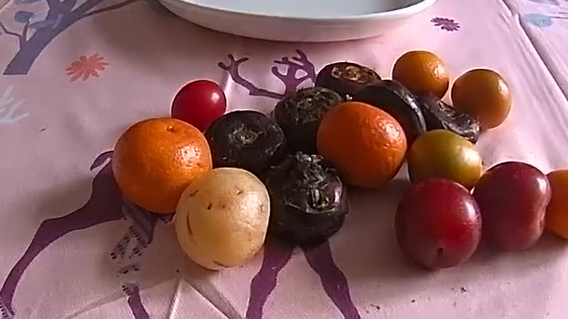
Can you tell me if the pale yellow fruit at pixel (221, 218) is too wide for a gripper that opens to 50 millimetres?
no
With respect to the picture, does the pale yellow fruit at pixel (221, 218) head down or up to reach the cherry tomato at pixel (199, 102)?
up
